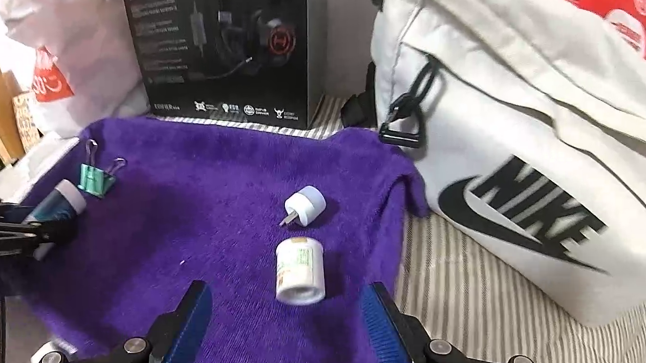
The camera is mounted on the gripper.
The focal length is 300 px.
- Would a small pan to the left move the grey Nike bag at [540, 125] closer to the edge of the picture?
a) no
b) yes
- b) yes
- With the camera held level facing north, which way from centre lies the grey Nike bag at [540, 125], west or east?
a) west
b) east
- b) east
